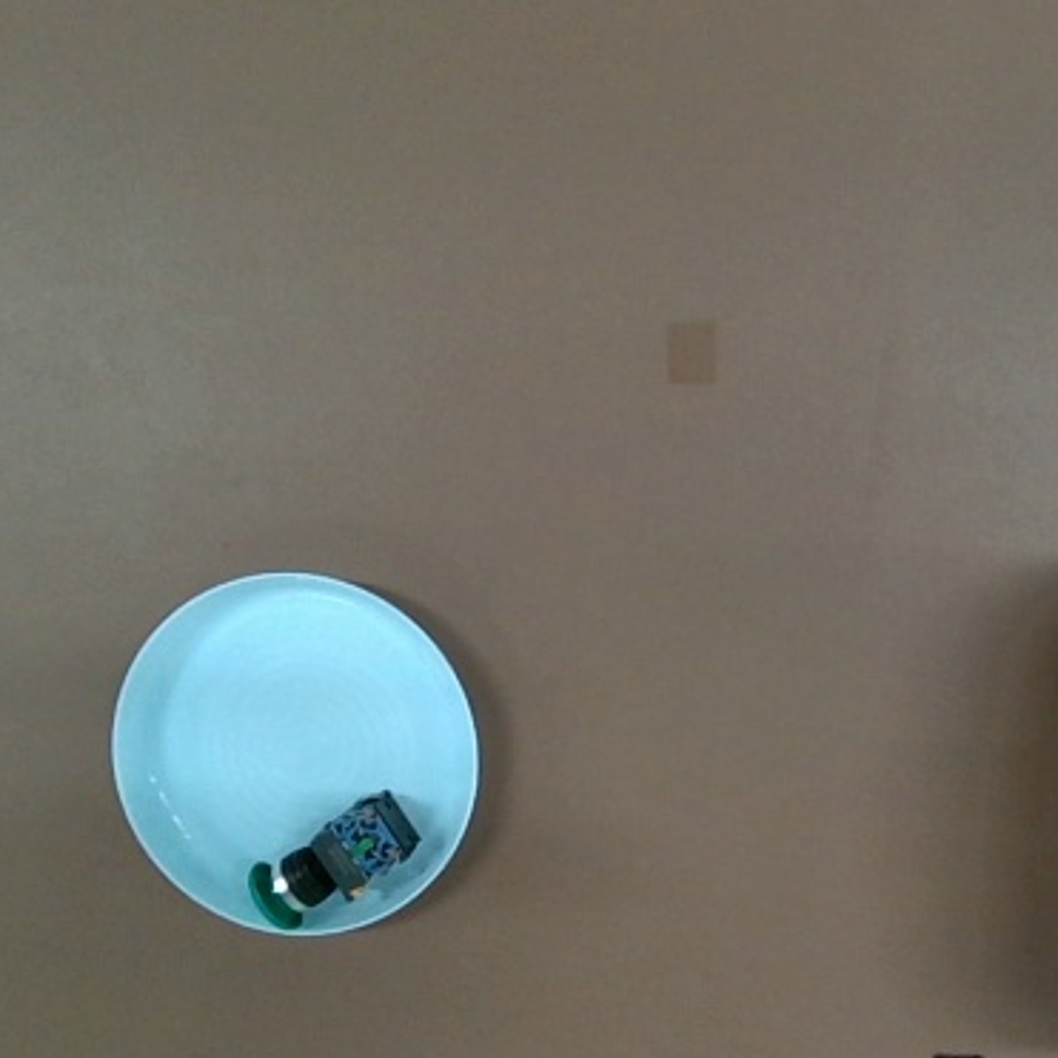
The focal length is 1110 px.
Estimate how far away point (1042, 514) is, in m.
0.543
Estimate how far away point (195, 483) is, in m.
0.552
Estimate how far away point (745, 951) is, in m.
0.576
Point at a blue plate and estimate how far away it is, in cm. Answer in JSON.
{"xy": [283, 697], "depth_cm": 56.2}
